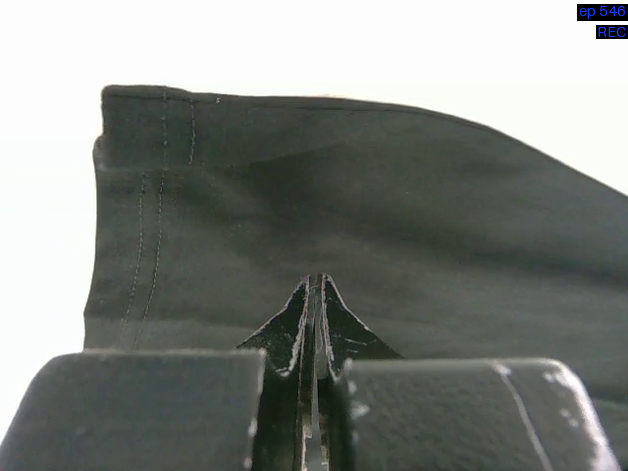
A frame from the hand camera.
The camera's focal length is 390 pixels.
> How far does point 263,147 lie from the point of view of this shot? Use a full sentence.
From where the picture was taken, point 263,147 is about 0.129 m away.
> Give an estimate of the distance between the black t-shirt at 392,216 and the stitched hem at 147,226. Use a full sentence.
Measured in 3D, the distance from the black t-shirt at 392,216 to the stitched hem at 147,226 is 0.096 m.
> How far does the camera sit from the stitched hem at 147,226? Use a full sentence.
From the viewpoint of this photo, the stitched hem at 147,226 is 0.147 m away.
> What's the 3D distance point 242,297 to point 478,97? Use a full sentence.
As the crow flies, point 242,297 to point 478,97 is 0.122 m.
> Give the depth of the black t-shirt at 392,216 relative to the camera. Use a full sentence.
From the viewpoint of this photo, the black t-shirt at 392,216 is 0.156 m away.
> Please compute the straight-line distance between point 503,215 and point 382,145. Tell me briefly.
Straight-line distance, point 503,215 to point 382,145: 0.066 m.
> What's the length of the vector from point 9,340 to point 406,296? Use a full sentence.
distance from point 9,340 to point 406,296 is roughly 0.182 m
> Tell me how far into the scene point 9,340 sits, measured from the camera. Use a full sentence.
Relative to the camera, point 9,340 sits at a depth of 0.169 m.
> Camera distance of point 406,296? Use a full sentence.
The camera sees point 406,296 at a depth of 0.187 m.
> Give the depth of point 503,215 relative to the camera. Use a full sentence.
The range from the camera to point 503,215 is 0.164 m.
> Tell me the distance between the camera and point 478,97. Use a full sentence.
The photo places point 478,97 at a depth of 0.132 m.
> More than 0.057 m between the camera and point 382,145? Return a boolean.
true
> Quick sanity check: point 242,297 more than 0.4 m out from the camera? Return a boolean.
false
